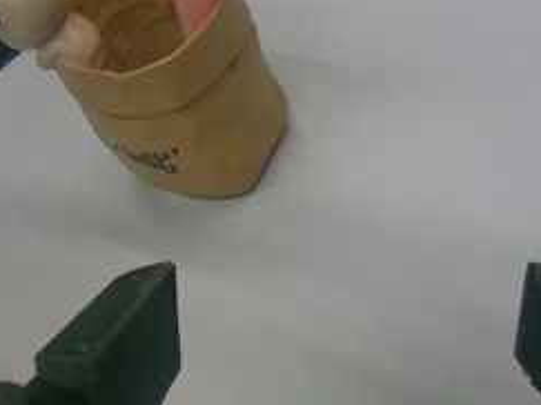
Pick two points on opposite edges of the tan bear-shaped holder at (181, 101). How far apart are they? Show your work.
Real size ≈ 8.4 cm
Edge pixels: (74, 96), (283, 96)
Apparent size = 283 - 74 = 209 px
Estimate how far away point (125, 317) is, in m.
0.076
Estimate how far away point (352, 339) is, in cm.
17.4
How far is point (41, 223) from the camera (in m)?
0.246
